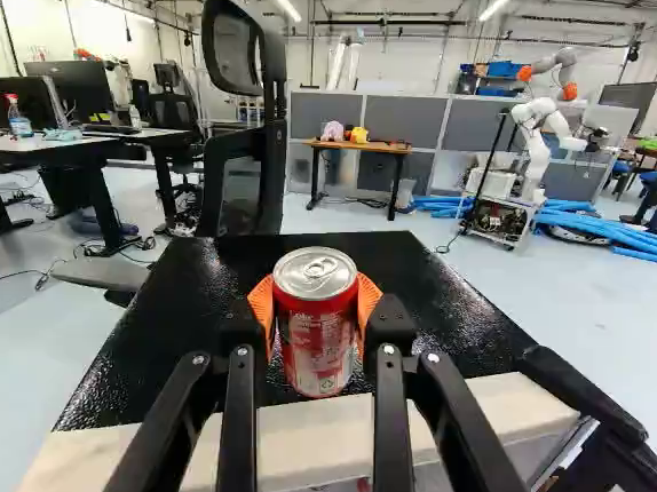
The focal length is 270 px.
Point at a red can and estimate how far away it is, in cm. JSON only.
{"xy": [316, 278], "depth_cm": 17.0}
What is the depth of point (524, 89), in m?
3.068
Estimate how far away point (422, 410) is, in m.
0.120
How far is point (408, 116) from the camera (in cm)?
287.2
